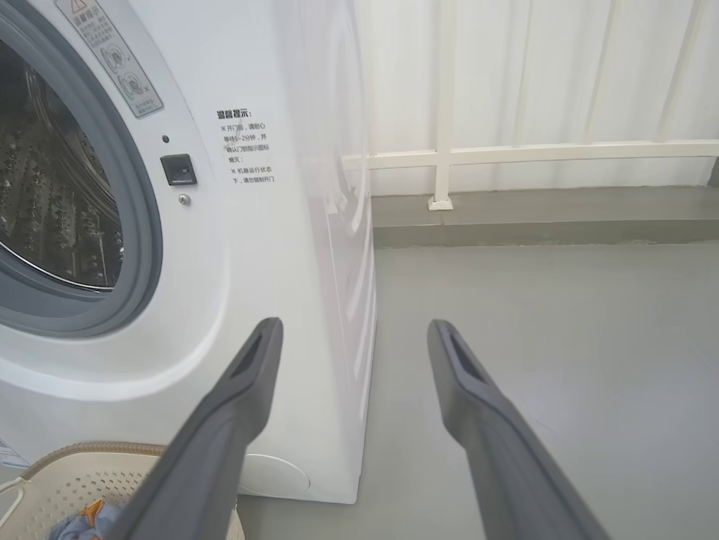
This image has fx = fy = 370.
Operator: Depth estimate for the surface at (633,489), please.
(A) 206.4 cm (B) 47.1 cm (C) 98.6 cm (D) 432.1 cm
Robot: B
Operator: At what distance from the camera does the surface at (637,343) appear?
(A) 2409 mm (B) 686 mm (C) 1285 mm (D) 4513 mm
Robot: B
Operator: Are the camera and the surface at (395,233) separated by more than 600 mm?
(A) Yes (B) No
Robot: A
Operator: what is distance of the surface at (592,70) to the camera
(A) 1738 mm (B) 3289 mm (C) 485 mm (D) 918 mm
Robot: D
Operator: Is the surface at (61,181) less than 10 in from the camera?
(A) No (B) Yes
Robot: A
